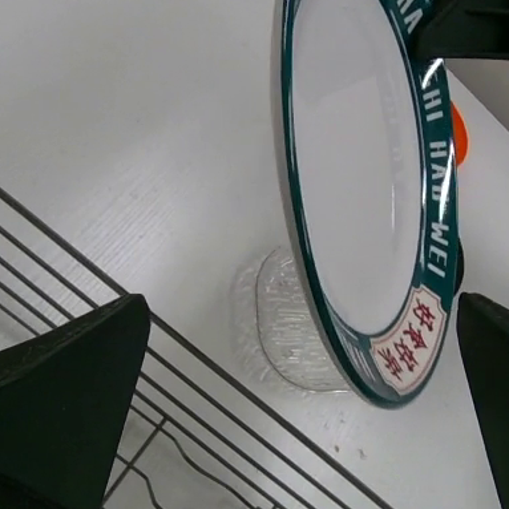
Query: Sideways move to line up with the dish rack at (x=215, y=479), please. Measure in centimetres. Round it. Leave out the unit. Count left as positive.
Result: 7
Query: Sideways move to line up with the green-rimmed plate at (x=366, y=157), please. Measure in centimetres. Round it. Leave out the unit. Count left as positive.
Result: -3
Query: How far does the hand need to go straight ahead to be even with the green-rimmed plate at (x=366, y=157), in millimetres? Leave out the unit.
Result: 99
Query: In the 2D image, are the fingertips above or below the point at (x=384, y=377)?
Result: above
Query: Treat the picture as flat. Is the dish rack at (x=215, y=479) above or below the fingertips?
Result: below
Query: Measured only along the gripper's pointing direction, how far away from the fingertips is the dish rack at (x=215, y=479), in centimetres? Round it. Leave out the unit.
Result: 3
